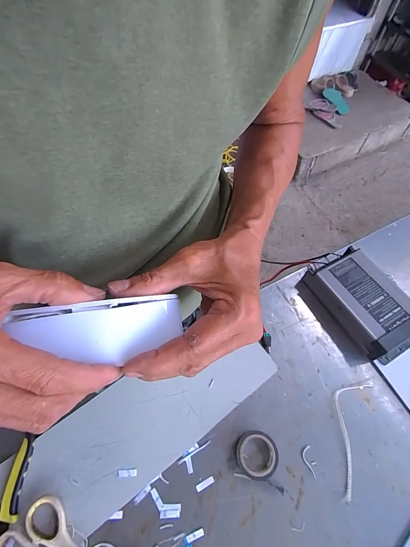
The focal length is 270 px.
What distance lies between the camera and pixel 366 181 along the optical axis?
173.2 centimetres

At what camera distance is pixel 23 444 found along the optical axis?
0.370 meters

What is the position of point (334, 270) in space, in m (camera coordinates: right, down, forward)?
(0.229, -0.005, 0.480)

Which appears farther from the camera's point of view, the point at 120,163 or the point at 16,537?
the point at 16,537

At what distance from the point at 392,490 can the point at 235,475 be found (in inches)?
8.39

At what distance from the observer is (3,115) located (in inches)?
5.48

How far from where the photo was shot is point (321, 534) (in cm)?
34.6

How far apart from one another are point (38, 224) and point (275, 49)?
206mm

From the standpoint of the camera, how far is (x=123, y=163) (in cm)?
18.9

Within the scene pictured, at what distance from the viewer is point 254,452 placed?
1.268 ft

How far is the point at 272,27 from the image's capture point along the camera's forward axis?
0.177 m

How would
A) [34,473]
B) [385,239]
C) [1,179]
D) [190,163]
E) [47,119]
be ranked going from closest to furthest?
[47,119] < [1,179] < [190,163] < [34,473] < [385,239]

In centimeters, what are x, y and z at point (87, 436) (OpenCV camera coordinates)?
(-16.9, 23.3, 38.8)

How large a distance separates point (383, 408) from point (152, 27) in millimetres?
529

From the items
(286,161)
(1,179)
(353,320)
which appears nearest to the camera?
(1,179)

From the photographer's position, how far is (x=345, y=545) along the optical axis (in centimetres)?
34.0

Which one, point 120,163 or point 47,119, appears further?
point 120,163

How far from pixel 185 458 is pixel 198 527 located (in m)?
0.075

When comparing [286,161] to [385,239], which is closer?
[286,161]

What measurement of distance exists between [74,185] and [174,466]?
381 mm

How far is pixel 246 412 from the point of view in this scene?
40.9 centimetres

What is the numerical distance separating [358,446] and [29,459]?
18.12 inches

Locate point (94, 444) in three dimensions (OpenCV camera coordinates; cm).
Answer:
(-15.6, 24.2, 38.3)
